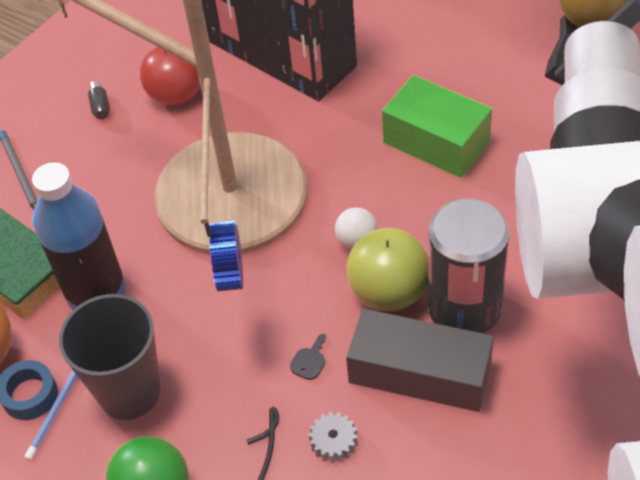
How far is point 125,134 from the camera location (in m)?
1.200

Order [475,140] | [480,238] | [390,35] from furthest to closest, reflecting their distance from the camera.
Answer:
[390,35], [475,140], [480,238]

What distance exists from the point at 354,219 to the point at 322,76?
199mm

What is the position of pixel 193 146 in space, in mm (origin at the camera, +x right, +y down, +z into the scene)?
(-128, -95, 1164)

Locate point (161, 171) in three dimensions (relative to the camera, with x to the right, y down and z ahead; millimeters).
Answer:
(-161, -69, 1165)

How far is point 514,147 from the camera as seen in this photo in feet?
3.780

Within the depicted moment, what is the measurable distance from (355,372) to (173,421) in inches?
6.40

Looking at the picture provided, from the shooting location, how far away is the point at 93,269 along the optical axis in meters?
1.013

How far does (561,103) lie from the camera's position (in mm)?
845

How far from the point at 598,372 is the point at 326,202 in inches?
12.17

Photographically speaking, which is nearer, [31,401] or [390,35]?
[31,401]

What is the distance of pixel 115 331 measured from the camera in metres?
0.988

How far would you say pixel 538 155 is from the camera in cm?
78.1

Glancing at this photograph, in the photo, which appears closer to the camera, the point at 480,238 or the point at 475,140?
the point at 480,238

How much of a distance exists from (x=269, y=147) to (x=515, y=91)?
265mm

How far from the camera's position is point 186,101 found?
122.3cm

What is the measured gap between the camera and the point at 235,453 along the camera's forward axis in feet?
3.179

